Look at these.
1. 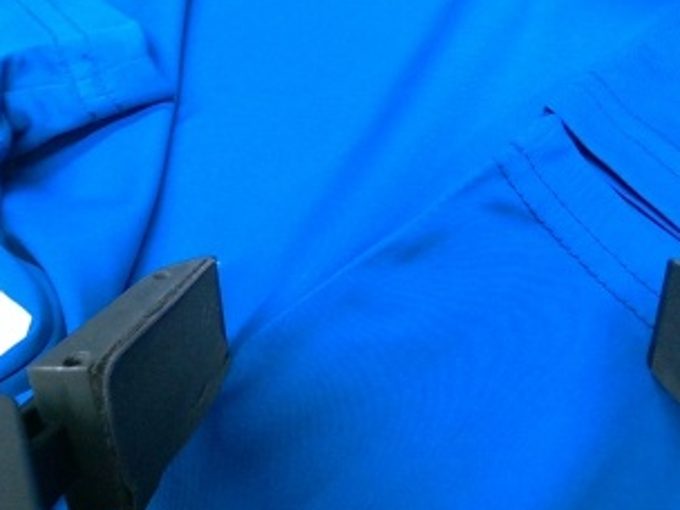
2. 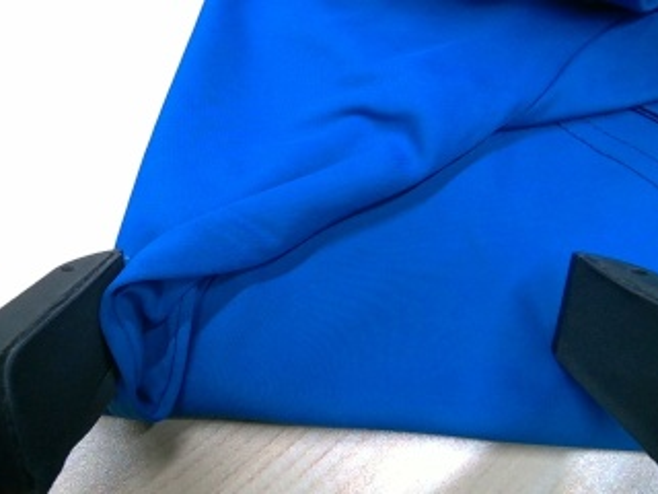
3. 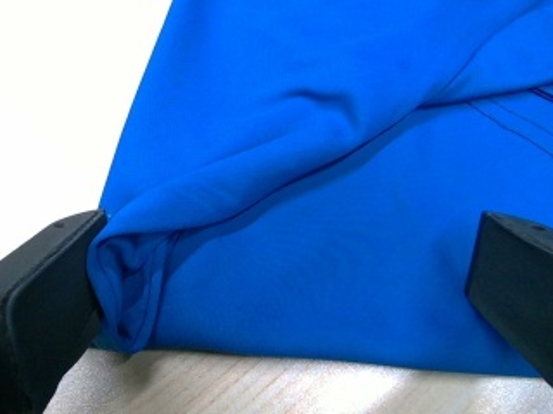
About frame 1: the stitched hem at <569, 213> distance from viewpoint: 113 mm
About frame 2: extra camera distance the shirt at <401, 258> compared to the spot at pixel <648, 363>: 26 mm
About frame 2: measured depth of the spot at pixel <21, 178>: 115 mm
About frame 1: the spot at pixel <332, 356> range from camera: 102 mm
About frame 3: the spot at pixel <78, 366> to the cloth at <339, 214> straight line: 69 mm
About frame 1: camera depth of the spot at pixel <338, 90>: 136 mm
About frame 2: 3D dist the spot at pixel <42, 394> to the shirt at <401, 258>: 68 mm
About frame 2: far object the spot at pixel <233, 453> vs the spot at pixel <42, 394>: the spot at pixel <233, 453>
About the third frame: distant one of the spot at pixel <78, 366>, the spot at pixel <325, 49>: the spot at pixel <325, 49>
